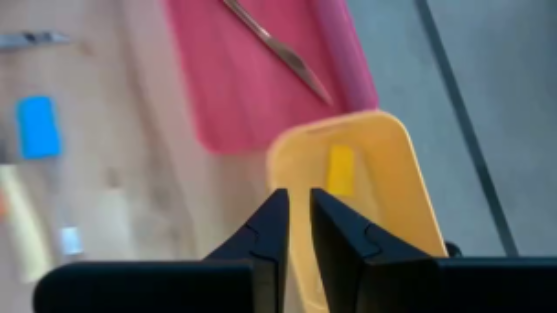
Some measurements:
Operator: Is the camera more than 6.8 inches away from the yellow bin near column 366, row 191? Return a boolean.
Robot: true
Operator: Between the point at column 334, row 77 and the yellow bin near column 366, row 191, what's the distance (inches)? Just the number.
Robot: 5.7
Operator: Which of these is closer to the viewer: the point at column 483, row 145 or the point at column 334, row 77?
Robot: point at column 334, row 77
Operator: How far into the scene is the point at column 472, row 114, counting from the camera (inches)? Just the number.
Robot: 58.6
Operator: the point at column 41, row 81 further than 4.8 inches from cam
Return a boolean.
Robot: true
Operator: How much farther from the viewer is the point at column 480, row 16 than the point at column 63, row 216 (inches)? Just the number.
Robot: 52.6
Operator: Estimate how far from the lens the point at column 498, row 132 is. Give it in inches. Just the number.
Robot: 59.5
